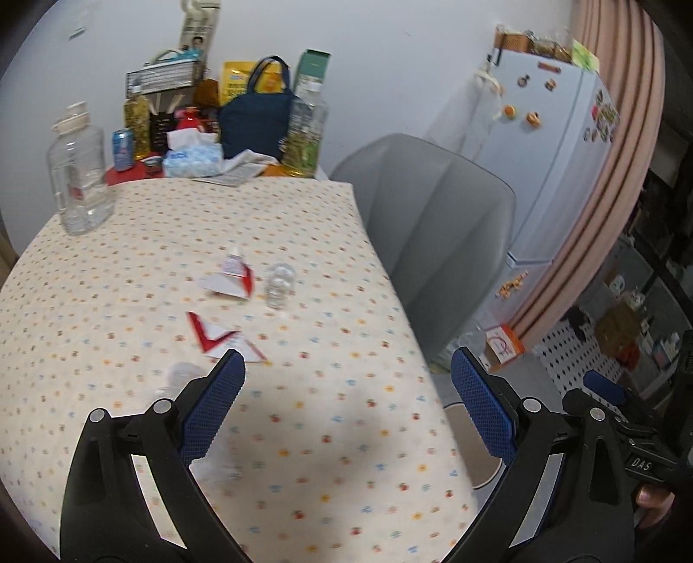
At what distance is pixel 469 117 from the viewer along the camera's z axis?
0.96 metres

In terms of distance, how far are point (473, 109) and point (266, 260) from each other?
1.18 metres

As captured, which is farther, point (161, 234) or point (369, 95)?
point (369, 95)

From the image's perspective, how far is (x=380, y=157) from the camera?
63.1 cm

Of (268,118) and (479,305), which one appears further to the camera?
(268,118)

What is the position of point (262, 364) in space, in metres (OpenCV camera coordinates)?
(-0.080, 0.082, 0.235)

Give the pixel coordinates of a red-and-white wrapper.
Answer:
[219,340]

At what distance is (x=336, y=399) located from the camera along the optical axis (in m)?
0.23

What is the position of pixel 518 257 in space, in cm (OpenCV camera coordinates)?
(67.7, -7.8, 89.2)

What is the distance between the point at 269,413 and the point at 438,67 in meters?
1.26

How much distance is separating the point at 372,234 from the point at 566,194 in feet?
2.69

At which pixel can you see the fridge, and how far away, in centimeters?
(550, 160), 68.0 centimeters

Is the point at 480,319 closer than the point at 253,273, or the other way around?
the point at 253,273

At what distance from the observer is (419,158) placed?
1.986ft

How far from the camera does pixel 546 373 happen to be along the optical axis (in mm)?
1240

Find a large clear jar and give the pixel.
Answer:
(80, 173)

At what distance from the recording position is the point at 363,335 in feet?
0.95

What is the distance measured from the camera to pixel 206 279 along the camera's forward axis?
0.958 feet

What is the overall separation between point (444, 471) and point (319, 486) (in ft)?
0.38

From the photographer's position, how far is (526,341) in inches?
49.23

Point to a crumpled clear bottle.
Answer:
[280, 284]

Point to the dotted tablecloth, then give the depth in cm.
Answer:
[329, 416], 21.2 cm
